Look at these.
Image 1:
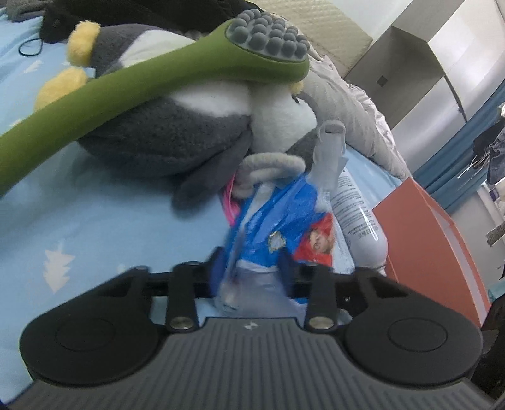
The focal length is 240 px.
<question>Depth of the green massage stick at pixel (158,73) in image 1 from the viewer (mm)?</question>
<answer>127 millimetres</answer>
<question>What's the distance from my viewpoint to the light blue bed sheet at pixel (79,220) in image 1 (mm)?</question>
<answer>134 millimetres</answer>
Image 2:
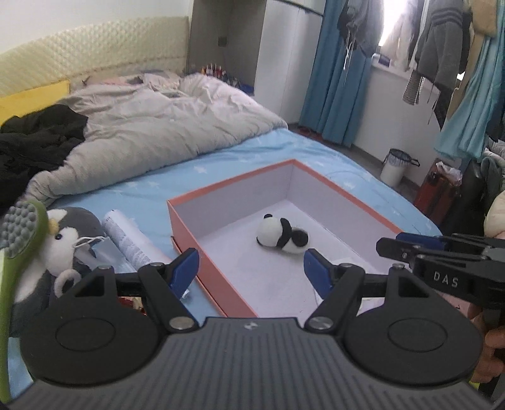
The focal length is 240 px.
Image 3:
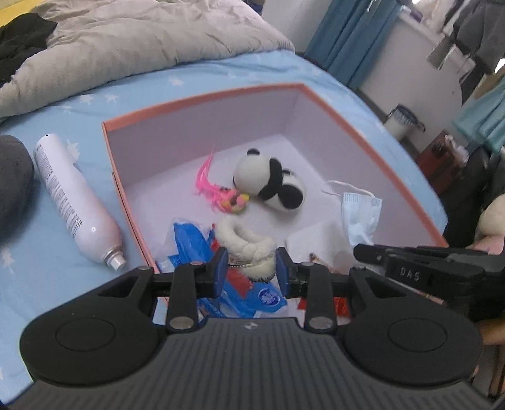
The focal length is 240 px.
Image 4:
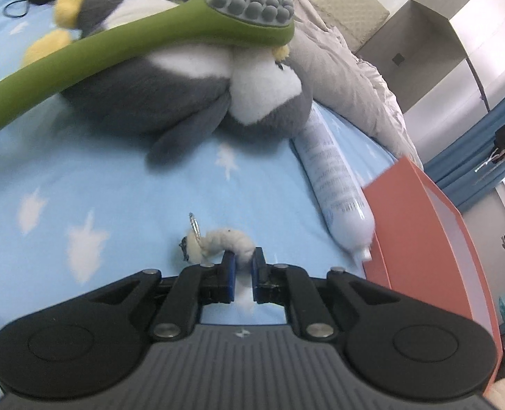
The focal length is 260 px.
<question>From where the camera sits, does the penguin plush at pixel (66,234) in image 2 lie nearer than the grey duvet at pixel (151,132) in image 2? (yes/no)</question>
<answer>yes</answer>
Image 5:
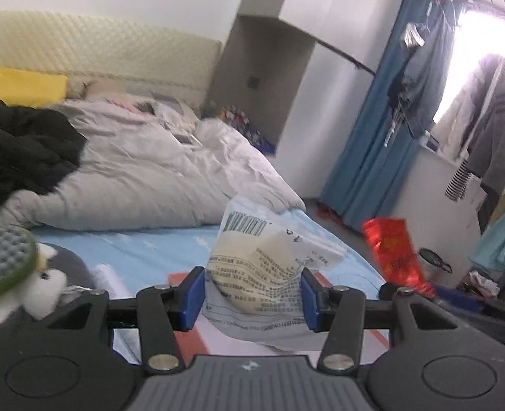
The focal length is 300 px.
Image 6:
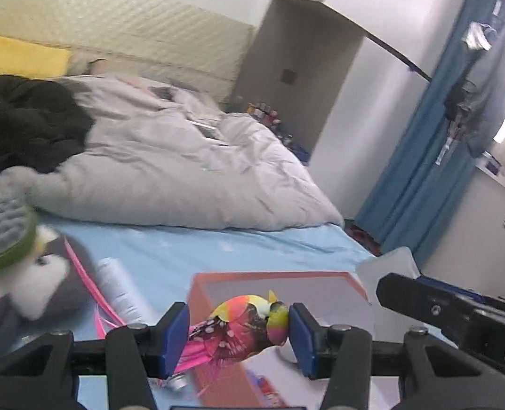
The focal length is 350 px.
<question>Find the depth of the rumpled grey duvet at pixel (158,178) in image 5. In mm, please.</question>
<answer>761 millimetres</answer>
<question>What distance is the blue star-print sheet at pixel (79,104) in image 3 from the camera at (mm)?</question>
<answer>338 millimetres</answer>
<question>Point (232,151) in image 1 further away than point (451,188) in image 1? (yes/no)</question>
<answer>no</answer>
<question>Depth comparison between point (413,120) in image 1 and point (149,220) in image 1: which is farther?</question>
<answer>point (413,120) in image 1</answer>
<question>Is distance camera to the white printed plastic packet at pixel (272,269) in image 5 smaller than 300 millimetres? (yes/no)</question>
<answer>yes</answer>
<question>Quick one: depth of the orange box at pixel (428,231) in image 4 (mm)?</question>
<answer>255 millimetres</answer>
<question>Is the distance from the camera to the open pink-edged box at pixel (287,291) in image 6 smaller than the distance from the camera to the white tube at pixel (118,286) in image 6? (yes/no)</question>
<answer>no</answer>
